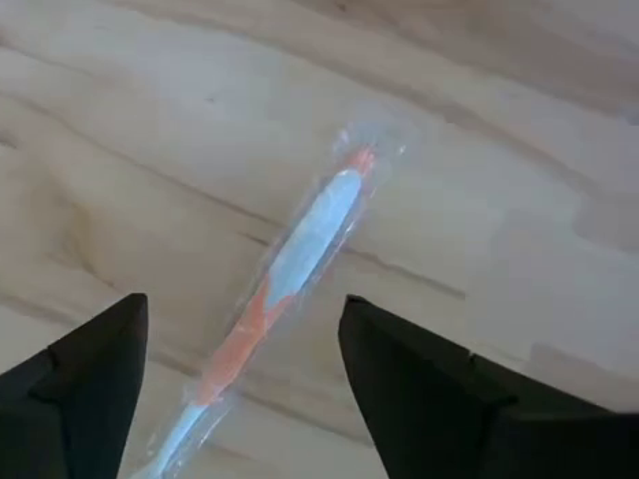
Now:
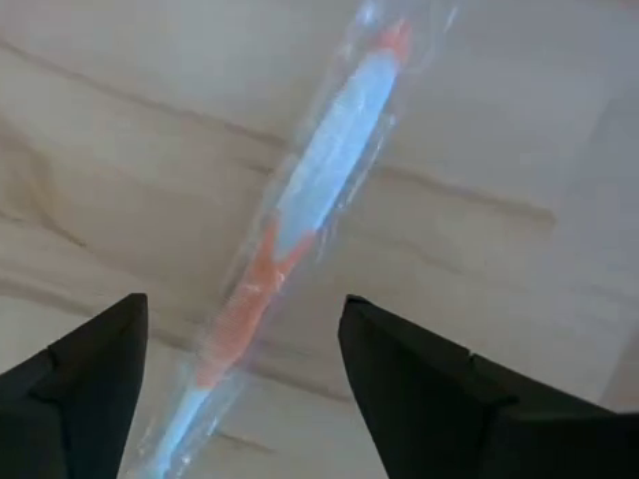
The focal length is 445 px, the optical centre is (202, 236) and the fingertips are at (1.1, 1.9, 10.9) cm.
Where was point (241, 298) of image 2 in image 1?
[236, 336]
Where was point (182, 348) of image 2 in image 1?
[185, 373]
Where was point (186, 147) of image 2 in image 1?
[201, 218]
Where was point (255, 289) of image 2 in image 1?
[247, 331]
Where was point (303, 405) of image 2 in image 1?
[279, 425]
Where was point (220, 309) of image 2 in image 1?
[219, 345]
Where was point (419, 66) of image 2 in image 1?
[377, 183]
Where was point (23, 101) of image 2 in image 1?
[77, 170]
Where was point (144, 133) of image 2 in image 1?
[169, 204]
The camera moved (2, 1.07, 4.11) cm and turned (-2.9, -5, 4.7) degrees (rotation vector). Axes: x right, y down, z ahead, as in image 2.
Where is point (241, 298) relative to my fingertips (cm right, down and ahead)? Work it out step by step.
Match in image 1: (236, 336)
Lens distortion: small
Without the rotation = (236, 336) rotated by (2.9, 5, -4.7) degrees = (282, 309)
Shift in x = 282 - 241 = 41 px
Pixels from centre = 282 - 202 = 80 px
Depth = (focal length * move right - pixels from centre * move ahead) / shift = (445 * 2 - 80 * 4.11) / 41 = (890 - 328.8) / 41 = 561.2 / 41 = 13.7 cm
Right of the camera = (x - centre x) * depth / focal length = (241 - 202) * 13.7 / 445 = 1.2 cm
Down from the camera = (y - centre y) * depth / focal length = (298 - 236) * 13.7 / 445 = 1.9 cm
From the fingertips = (right, down, depth) - fingertips = (1.2, 1.9, 13.7) - (1.1, 1.9, 10.9) = (0.1, 0.0, 2.8) cm
Would closing now pinch that exact spot? no
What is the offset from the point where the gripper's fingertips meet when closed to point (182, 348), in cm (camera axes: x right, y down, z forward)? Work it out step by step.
Match in image 1: (185, 373)
Lens distortion: small
Without the rotation = (185, 373) rotated by (2.9, 5, -4.7) degrees = (234, 348)
Shift in x = 234 - 182 = 52 px
Pixels from centre = 234 - 202 = 32 px
Depth = (focal length * move right - pixels from centre * move ahead) / shift = (445 * 2 - 32 * 4.11) / 52 = (890 - 131.52) / 52 = 758.48 / 52 = 14.6 cm
Right of the camera = (x - centre x) * depth / focal length = (182 - 202) * 14.6 / 445 = -0.7 cm
Down from the camera = (y - centre y) * depth / focal length = (348 - 236) * 14.6 / 445 = 3.7 cm
From the fingertips = (right, down, depth) - fingertips = (-0.7, 3.7, 14.6) - (1.1, 1.9, 10.9) = (-1.8, 1.8, 3.7) cm
Would closing now pinch that exact spot? no
